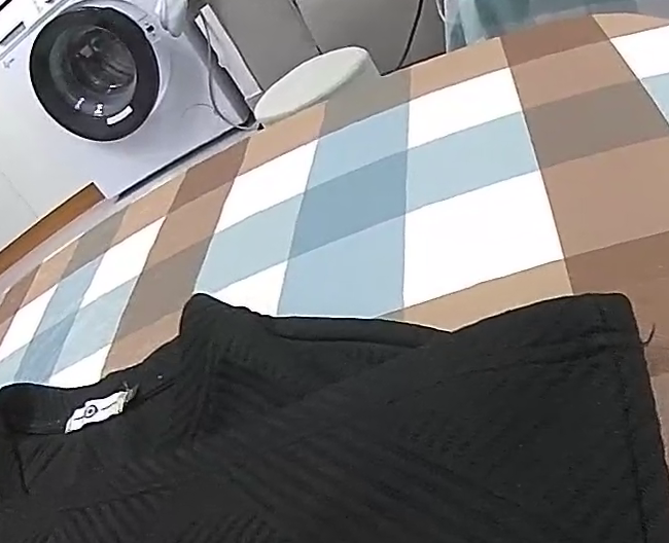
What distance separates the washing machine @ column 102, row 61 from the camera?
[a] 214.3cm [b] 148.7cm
[a]

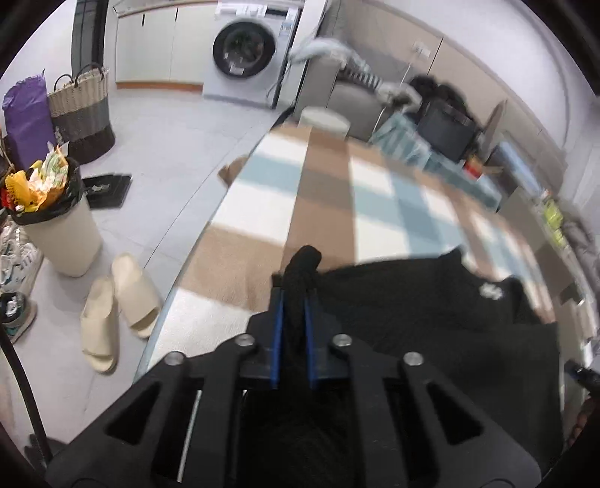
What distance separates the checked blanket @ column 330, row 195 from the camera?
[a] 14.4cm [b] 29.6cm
[b]

